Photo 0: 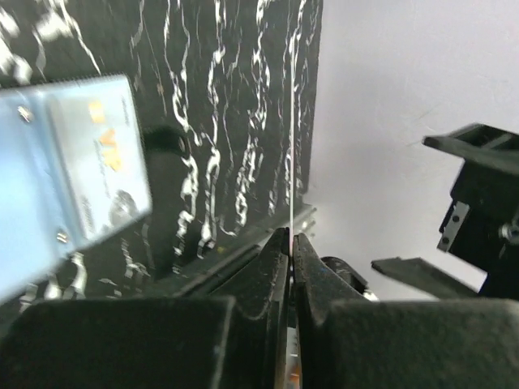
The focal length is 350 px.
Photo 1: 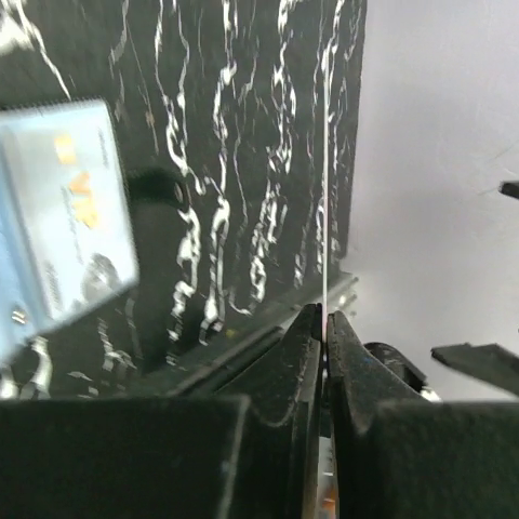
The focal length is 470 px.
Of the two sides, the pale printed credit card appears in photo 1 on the left.
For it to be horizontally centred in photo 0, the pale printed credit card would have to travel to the right.
